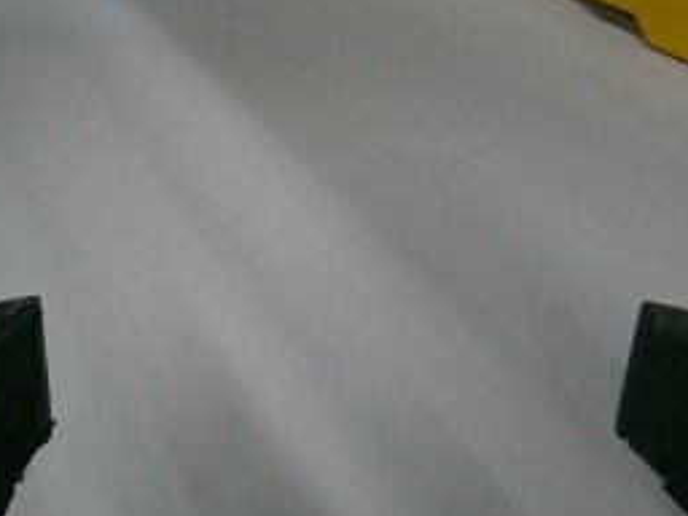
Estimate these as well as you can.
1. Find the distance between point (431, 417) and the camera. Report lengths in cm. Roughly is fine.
Approx. 14cm.
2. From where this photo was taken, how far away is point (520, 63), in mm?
Approx. 216mm.
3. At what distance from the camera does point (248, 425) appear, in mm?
Approx. 139mm.
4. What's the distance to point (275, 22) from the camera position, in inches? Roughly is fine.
Approx. 10in.
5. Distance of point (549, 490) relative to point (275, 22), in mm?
Approx. 205mm.
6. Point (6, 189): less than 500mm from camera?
Yep.
